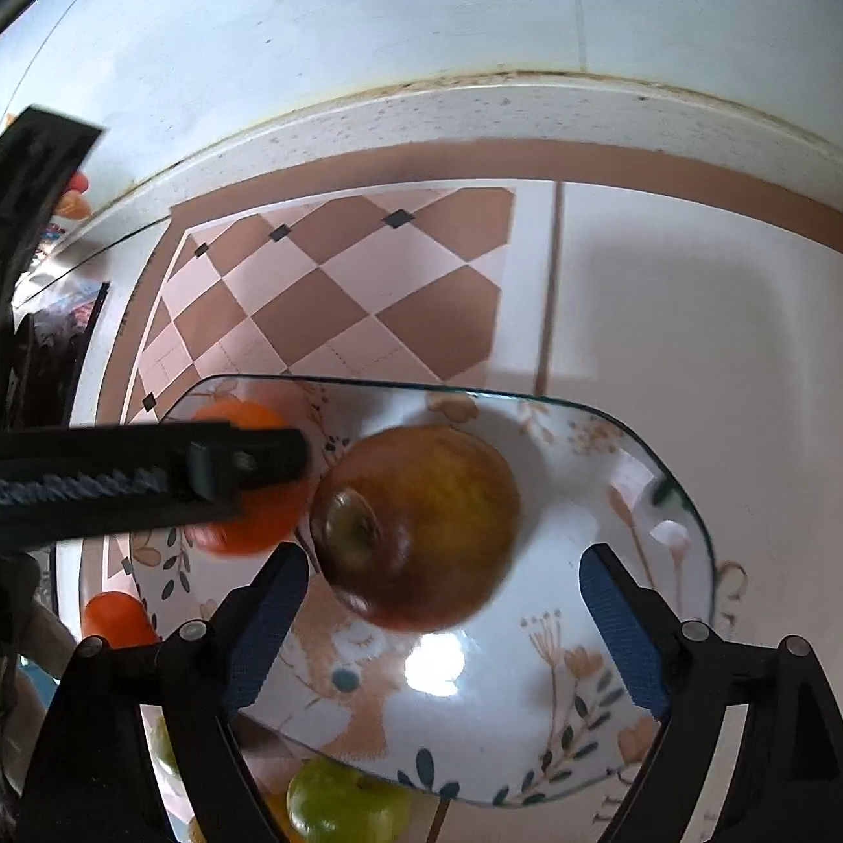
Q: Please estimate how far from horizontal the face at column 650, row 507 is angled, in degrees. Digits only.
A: 40
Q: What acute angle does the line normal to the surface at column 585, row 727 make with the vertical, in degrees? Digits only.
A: 36
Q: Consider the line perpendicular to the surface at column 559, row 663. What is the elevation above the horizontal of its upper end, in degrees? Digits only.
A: 87
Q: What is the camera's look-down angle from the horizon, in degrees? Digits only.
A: 69
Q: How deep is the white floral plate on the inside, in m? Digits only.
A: 0.02
